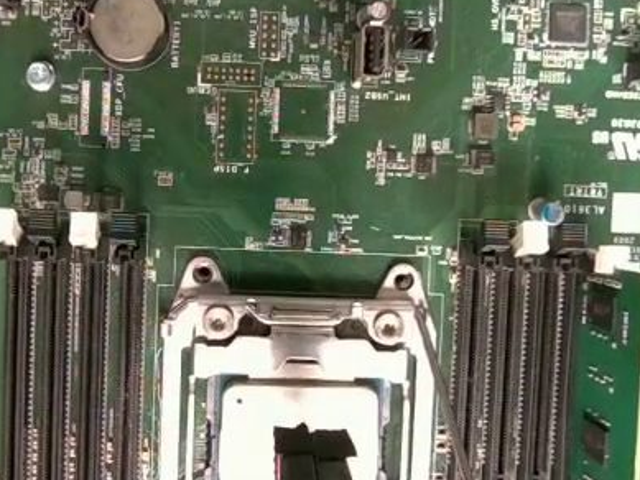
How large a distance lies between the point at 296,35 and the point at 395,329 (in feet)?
0.280

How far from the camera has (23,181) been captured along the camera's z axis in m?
0.172

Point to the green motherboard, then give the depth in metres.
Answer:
(292, 193), 0.181 metres

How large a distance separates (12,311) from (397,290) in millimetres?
106

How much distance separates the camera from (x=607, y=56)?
188mm

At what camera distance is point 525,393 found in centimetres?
18.9

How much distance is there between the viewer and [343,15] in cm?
17.8

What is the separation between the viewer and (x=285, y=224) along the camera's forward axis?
18.1cm

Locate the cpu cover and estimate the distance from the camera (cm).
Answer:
(298, 326), 17.8 cm

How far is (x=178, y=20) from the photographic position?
17.3 cm

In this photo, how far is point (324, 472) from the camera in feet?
0.444

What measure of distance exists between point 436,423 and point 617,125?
0.326ft

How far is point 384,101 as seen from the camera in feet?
0.596

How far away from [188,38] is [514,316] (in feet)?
0.390

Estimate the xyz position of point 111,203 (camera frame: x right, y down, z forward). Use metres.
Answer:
(-0.057, -0.010, 0.174)

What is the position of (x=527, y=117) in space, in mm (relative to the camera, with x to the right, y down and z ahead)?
(59, -35, 187)
